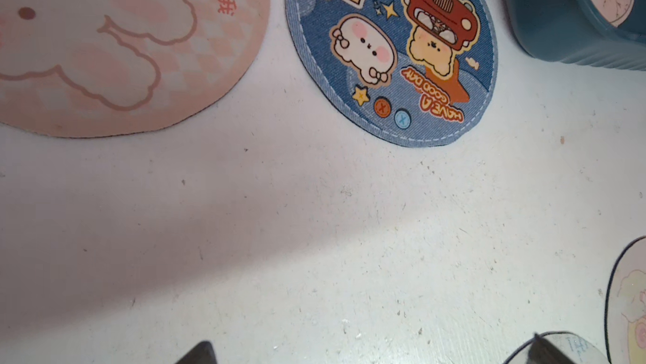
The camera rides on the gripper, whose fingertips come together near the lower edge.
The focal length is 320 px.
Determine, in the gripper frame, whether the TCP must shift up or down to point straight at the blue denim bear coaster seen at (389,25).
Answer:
It's up in the gripper's frame.
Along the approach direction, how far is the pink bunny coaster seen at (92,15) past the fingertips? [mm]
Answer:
That'd be 120 millimeters.
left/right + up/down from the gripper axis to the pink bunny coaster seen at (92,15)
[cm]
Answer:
Go 14.2 centimeters left and 8.5 centimeters up.
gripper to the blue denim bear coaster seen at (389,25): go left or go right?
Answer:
The answer is right.
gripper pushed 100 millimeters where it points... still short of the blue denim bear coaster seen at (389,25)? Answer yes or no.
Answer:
yes
